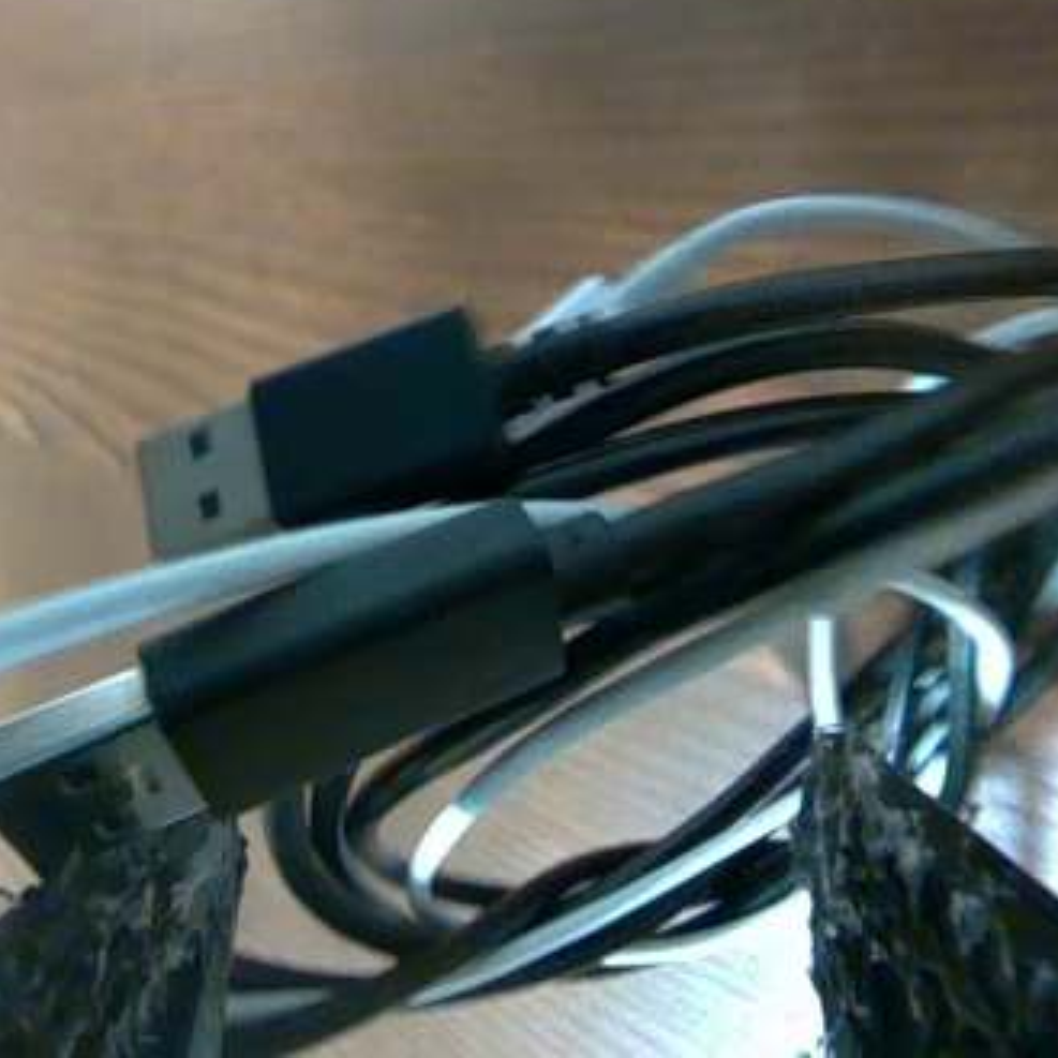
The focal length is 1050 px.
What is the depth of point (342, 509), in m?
0.091
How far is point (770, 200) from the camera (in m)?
0.202
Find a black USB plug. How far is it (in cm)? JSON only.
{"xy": [361, 432], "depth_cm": 9.2}
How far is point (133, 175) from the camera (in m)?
0.379
